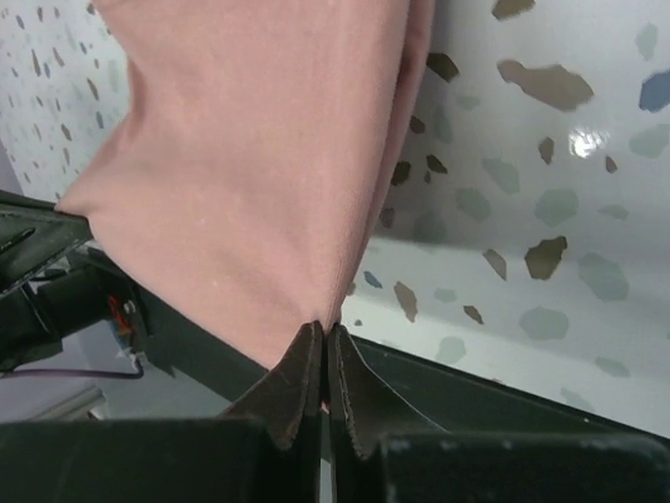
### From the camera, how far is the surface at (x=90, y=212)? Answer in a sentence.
The distance between the lens and the surface at (x=90, y=212) is 297 millimetres.

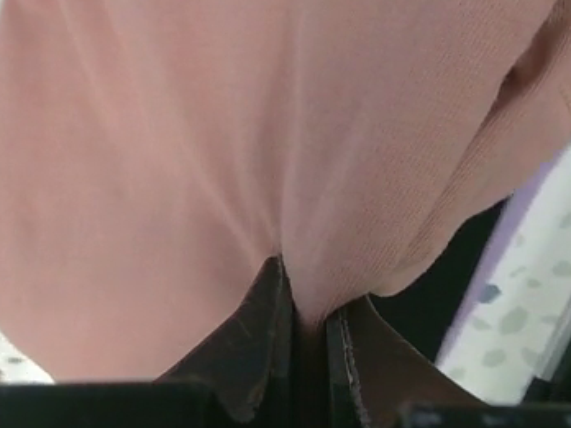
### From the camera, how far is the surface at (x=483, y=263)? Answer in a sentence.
The distance between the lens and the surface at (x=483, y=263) is 374 millimetres.

